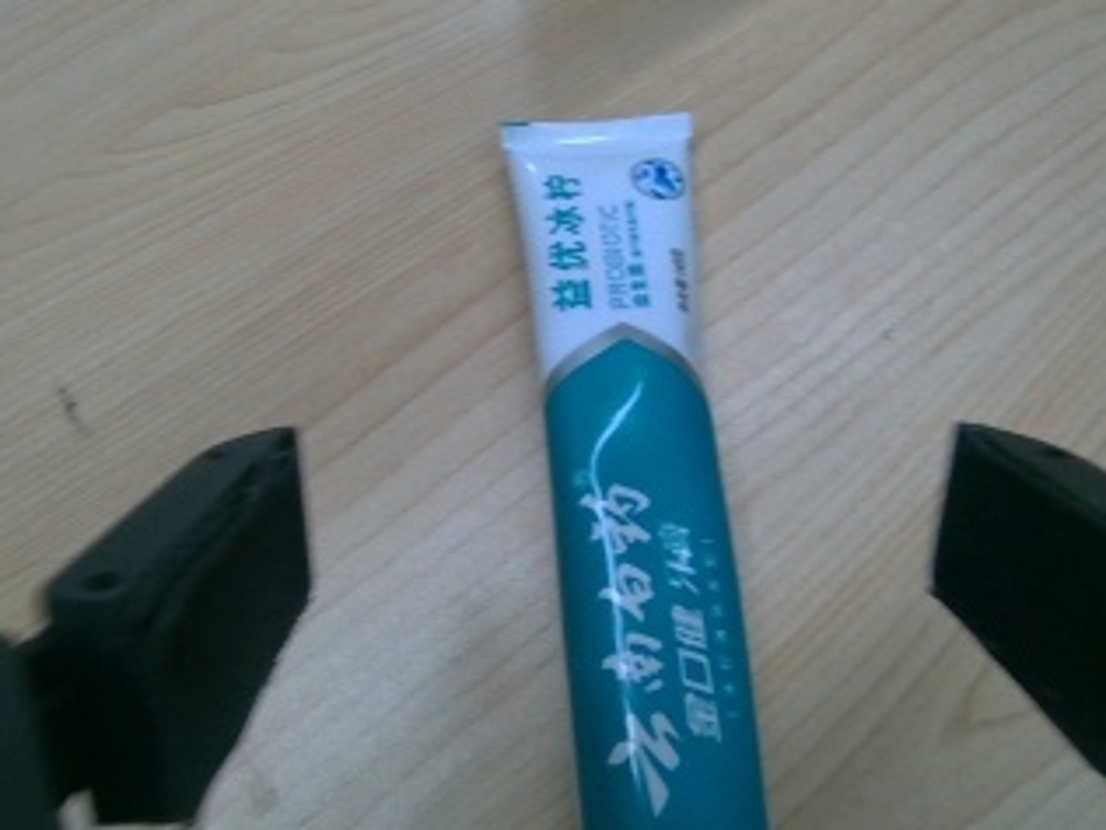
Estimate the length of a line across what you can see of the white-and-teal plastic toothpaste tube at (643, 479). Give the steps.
Actual size ≈ 3.1 cm
Edges: (554, 489), (718, 472)
Size in pixels = √((718 - 554)² + (489 - 472)²) = 165 px
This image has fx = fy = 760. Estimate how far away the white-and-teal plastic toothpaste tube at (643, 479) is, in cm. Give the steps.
Depth = focal length × actual size / size in pixels = 760 × 3.1 / 165 = 14.3 cm
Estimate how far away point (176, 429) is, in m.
0.174
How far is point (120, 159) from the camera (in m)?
0.203
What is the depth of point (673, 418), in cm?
14.6
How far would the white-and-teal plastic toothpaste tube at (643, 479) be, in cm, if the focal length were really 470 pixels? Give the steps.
Depth = focal length × actual size / size in pixels = 470 × 3.1 / 165 = 8.8 cm
